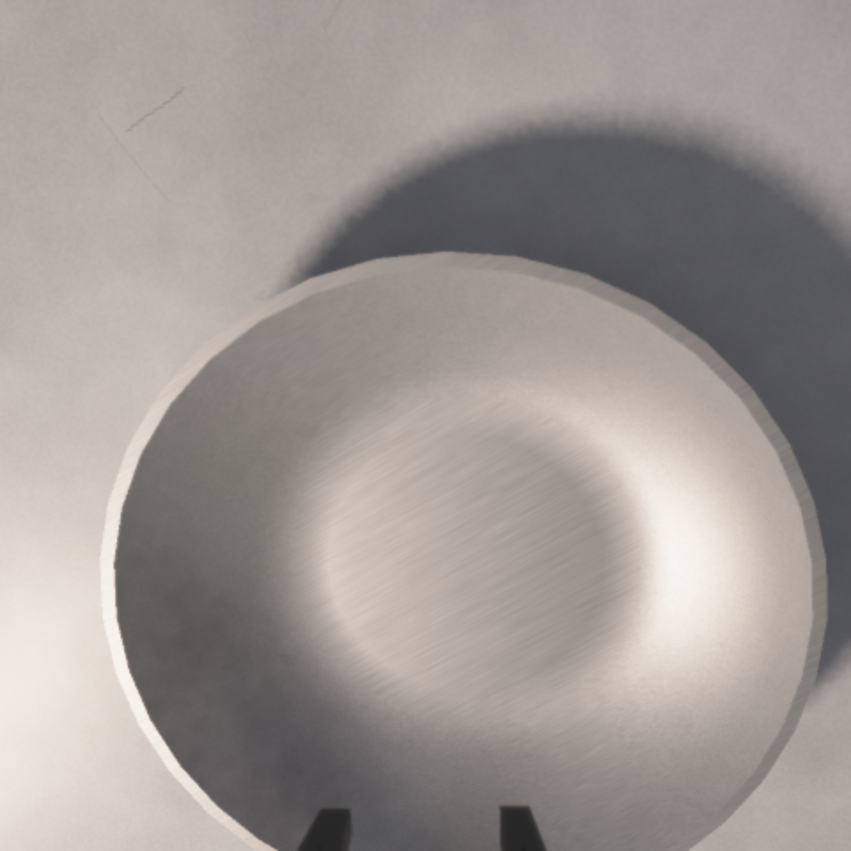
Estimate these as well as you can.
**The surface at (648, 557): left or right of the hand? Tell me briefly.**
Right, no doubt.

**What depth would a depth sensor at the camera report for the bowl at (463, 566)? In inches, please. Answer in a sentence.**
The depth is 8.9 in.

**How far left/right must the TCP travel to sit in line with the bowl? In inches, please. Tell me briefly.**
Probably 0.1 in to the right.

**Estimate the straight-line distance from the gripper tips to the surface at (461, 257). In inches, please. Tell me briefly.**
My estimate: 4.0 in.

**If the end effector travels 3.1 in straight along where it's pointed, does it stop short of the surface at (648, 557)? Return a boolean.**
true

